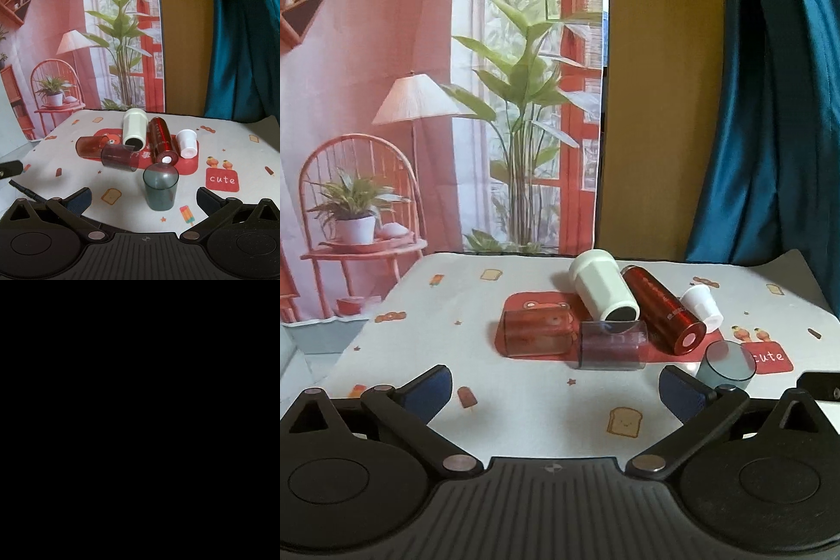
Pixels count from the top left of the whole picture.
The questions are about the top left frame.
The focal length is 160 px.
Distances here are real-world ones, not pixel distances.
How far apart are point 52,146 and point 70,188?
255 mm

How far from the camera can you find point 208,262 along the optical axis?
3.7 centimetres

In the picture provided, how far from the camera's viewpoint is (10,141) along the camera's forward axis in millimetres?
1384

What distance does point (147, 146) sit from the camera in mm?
517

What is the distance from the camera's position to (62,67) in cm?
83.1

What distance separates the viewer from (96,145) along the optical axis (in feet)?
1.480

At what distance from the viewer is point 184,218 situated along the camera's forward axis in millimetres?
307

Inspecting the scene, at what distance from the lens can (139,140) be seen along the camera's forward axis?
0.469 m

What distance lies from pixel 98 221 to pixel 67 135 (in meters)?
0.421

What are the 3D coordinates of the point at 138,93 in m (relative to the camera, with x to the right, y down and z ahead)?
(-0.011, -0.262, 0.889)

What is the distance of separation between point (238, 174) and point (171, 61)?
0.598 meters

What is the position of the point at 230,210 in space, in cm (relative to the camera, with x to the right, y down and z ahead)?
(4.8, 3.7, 7.0)

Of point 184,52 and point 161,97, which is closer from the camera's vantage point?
point 184,52

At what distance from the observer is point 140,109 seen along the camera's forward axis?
1.789 feet

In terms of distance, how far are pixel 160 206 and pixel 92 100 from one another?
0.833 metres

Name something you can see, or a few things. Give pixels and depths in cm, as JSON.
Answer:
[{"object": "printed backdrop", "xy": [76, 54], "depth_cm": 77.8}, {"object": "grey-green translucent cup", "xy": [161, 188], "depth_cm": 28.4}, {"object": "purple translucent cup", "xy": [120, 158], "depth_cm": 41.0}, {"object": "small white cup", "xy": [187, 143], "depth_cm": 43.5}, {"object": "table", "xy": [249, 155], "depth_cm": 43.1}, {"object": "red bottle", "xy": [162, 143], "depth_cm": 42.8}]

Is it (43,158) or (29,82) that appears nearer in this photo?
(43,158)
